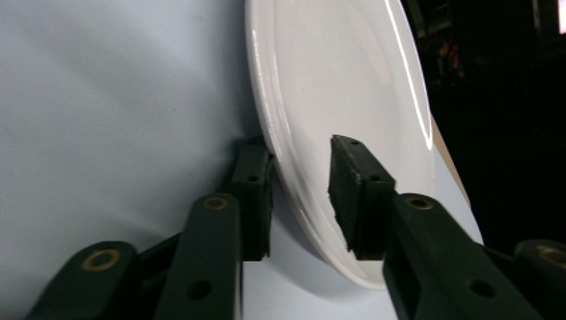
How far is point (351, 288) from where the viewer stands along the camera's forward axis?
5.72 inches

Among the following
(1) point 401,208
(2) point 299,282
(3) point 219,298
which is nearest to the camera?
(3) point 219,298

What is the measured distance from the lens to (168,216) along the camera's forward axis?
79 millimetres

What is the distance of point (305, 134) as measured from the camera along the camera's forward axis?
0.119 metres

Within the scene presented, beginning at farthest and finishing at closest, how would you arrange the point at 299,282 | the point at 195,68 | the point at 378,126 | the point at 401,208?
the point at 378,126 > the point at 299,282 > the point at 195,68 > the point at 401,208

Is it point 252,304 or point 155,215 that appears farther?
point 252,304

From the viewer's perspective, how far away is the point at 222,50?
9.9 cm

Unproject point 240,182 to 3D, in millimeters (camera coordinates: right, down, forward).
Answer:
(-11, 5, 73)

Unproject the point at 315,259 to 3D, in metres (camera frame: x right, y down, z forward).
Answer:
(0.014, 0.043, 0.126)

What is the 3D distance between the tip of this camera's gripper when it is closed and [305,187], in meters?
0.015

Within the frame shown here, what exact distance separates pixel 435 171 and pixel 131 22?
29.9cm

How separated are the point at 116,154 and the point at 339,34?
0.135 m

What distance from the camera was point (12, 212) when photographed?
55 millimetres

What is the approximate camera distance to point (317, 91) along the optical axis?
0.455 ft

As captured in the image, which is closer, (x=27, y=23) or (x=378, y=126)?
(x=27, y=23)

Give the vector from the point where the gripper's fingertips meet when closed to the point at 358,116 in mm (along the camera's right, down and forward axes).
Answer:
(34, -28, 58)

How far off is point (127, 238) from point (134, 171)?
0.016 meters

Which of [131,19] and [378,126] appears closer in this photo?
[131,19]

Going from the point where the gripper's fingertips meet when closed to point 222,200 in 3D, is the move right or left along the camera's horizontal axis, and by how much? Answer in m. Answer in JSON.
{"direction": "left", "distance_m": 0.025}

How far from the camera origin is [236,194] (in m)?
0.074

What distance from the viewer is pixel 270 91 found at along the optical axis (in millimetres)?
90

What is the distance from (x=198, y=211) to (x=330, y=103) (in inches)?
3.92

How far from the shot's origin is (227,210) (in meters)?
0.068

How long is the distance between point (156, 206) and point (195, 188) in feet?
0.042

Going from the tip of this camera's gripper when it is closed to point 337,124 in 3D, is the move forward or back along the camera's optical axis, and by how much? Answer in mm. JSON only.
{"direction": "forward", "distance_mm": 36}

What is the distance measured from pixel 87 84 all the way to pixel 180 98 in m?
0.024

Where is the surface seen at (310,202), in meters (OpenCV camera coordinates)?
(0.009, 0.014, 0.099)
